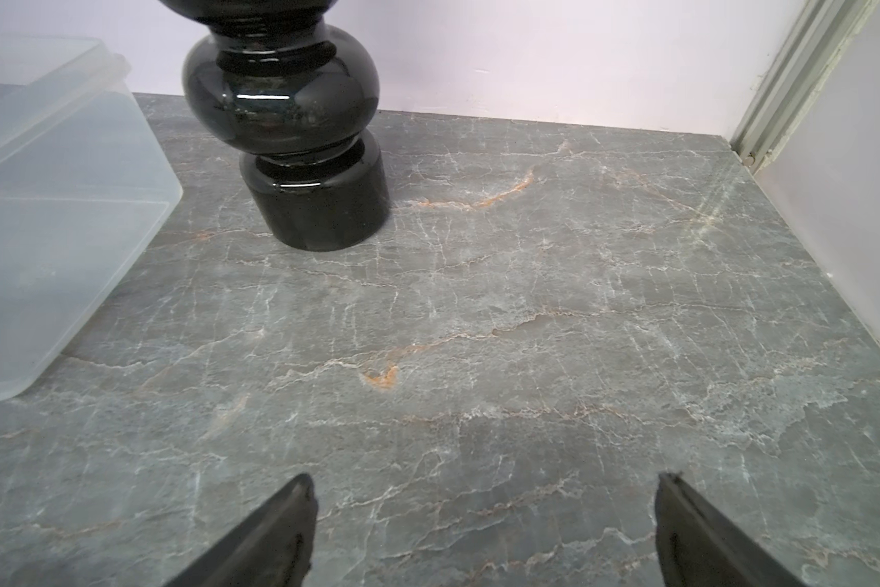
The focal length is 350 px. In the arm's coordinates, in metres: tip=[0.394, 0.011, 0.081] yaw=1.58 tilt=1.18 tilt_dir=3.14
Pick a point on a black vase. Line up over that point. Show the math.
Black vase: pixel (279, 78)
Where the gripper would land: (476, 542)
Offset right in the picture ≈ -0.105 m
Offset up in the picture ≈ 0.167 m
Picture right, in the arm's axes = (cos(yaw), sin(yaw)) = (cos(1.58), sin(1.58)) = (-0.009, 1.000)
Picture up, in the arm's axes = (-sin(yaw), cos(yaw)) = (-1.000, -0.009)
Move = offset right * picture right + offset up * picture up = -0.105 * (-0.009, 1.000) + 0.167 * (-1.000, -0.009) = (-0.166, -0.107) m
Target = tip + move = (0.394, 0.011) + (-0.166, -0.107) = (0.228, -0.096) m
Distance to move = sqrt((-0.166)^2 + (-0.107)^2) = 0.197 m
Already lined up (within 0.02 m)? 0.197 >= 0.02, so no
